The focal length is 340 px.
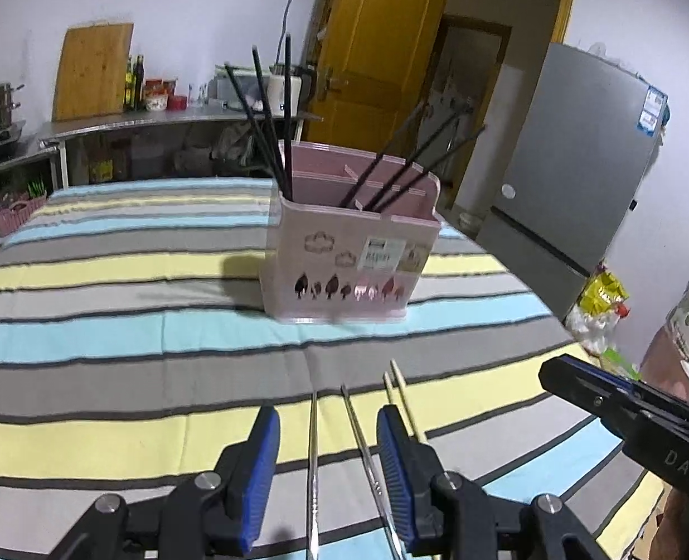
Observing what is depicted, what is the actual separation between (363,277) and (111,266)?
0.262m

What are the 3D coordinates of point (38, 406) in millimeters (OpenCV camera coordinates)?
(-220, 82, 160)

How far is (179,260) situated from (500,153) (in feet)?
10.197

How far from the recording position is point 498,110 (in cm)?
262.7

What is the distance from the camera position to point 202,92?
4.637ft

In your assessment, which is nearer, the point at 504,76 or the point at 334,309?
the point at 334,309

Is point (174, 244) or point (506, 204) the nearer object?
point (174, 244)

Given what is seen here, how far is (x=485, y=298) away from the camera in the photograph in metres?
0.422

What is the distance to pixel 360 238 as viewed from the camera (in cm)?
27.9

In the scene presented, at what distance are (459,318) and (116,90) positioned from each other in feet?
5.101

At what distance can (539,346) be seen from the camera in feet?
1.201

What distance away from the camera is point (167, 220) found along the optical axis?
0.402 meters

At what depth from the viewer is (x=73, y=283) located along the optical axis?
0.876 ft

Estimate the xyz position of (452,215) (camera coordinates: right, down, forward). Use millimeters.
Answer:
(1016, -626, 3107)

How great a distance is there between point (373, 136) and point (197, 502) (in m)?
2.098

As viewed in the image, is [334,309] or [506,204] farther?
[506,204]

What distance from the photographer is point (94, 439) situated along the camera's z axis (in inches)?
6.33

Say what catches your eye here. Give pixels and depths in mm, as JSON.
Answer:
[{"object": "worktop", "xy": [108, 329], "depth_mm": 238}, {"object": "pink utensil holder", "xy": [350, 255], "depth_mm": 288}]
